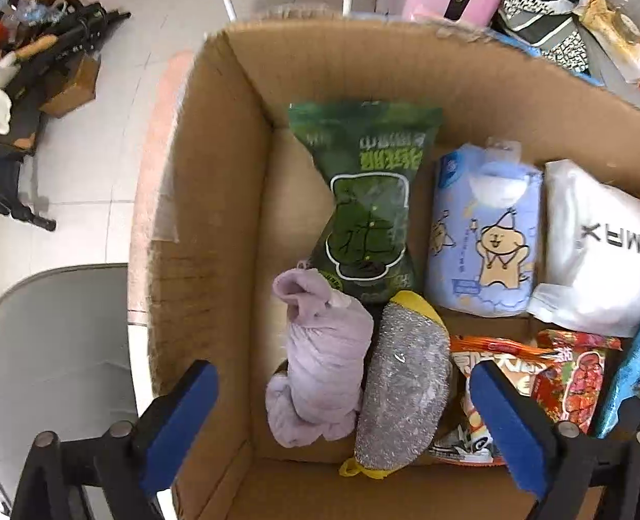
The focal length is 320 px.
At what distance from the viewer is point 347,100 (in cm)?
15.0

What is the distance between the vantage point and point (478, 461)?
158 millimetres

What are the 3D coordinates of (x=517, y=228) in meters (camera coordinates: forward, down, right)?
(0.161, -0.020, 0.118)

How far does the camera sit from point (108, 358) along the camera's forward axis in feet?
0.750

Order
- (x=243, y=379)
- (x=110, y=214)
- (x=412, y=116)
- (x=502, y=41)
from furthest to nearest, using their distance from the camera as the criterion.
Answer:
(x=110, y=214) → (x=243, y=379) → (x=412, y=116) → (x=502, y=41)

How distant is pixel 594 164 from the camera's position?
149mm

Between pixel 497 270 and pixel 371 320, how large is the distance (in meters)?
0.082

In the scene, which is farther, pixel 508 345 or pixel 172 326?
pixel 508 345

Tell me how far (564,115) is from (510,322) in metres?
0.141

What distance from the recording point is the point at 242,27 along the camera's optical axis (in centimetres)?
9.7

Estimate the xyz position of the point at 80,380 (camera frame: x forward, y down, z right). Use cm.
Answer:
(19.6, 9.8, -20.6)

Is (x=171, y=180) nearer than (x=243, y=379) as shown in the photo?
Yes

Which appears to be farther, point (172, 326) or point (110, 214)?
point (110, 214)

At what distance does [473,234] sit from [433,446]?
0.443 feet

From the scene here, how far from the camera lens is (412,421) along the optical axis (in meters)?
0.152

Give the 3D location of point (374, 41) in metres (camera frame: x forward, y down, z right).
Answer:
(0.102, -0.087, 0.020)

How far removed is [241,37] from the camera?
0.336 feet

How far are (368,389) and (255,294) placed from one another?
0.090 meters

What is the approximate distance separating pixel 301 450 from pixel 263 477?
0.112ft

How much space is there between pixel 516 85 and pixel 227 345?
0.632 feet

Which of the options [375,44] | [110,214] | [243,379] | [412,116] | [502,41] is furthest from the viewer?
[110,214]

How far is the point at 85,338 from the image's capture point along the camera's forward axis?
8.10 inches

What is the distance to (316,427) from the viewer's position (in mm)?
156
